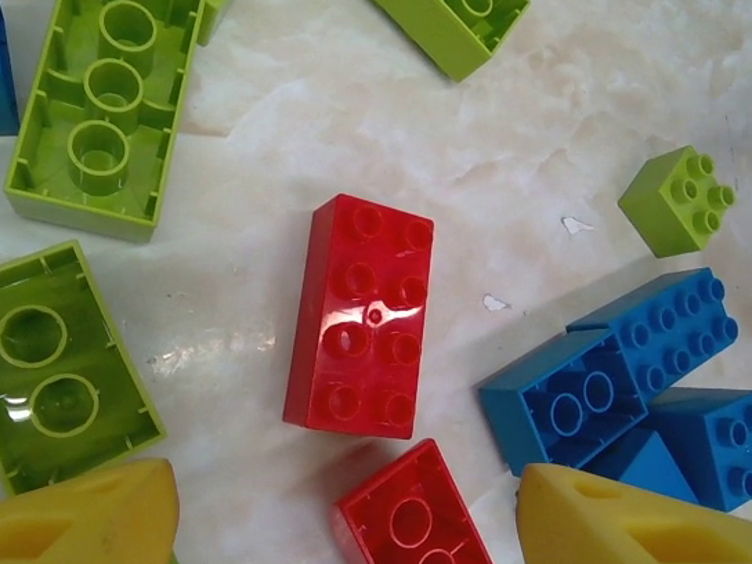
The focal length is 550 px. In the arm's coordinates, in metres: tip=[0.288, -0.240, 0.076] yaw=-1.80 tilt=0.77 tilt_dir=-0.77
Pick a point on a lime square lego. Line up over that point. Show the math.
Lime square lego: at (676, 203)
Where the gripper would land: (246, 453)
Offset right in the picture ≈ 0.159 m
Offset up in the picture ≈ 0.088 m
Picture right, in the arm's axes = (cos(yaw), sin(yaw)) = (cos(-1.80), sin(-1.80)) = (-0.227, -0.974)
Picture up, in the arm's axes = (-sin(yaw), cos(yaw)) = (0.974, -0.227)
Move = offset right × picture right + offset up × picture up = 0.159 × (-0.227, -0.974) + 0.088 × (0.974, -0.227) = (0.050, -0.175) m
Goal = tip + move = (0.288, -0.240) + (0.050, -0.175) = (0.338, -0.415) m
Length of the move = √(0.050² + (-0.175)²) = 0.182 m
Lined up already (within 0.02 m)? 0.182 ≥ 0.02, so no
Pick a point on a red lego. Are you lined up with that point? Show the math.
Red lego: at (367, 279)
Where the gripper would land: (246, 453)
Offset right in the picture ≈ 0.024 m
Offset up in the picture ≈ 0.047 m
Picture right, in the arm's axes = (cos(yaw), sin(yaw)) = (cos(-1.80), sin(-1.80)) = (-0.227, -0.974)
Picture up, in the arm's axes = (-sin(yaw), cos(yaw)) = (0.974, -0.227)
Move = offset right × picture right + offset up × picture up = 0.024 × (-0.227, -0.974) + 0.047 × (0.974, -0.227) = (0.040, -0.034) m
Goal = tip + move = (0.288, -0.240) + (0.040, -0.034) = (0.328, -0.274) m
Length of the move = √(0.040² + (-0.034)²) = 0.052 m
Lined up (within 0.02 m)? 0.052 ≥ 0.02, so no
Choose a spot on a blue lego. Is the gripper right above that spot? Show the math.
Blue lego: at (566, 400)
Where the gripper would land: (246, 453)
Offset right in the picture ≈ 0.095 m
Offset up in the picture ≈ 0.014 m
Picture right, in the arm's axes = (cos(yaw), sin(yaw)) = (cos(-1.80), sin(-1.80)) = (-0.227, -0.974)
Picture up, in the arm's axes = (-sin(yaw), cos(yaw)) = (0.974, -0.227)
Move = offset right × picture right + offset up × picture up = 0.095 × (-0.227, -0.974) + 0.014 × (0.974, -0.227) = (-0.008, -0.096) m
Goal = tip + move = (0.288, -0.240) + (-0.008, -0.096) = (0.280, -0.336) m
Length of the move = √((-0.008)² + (-0.096)²) = 0.096 m
Lined up (within 0.02 m)? 0.096 ≥ 0.02, so no
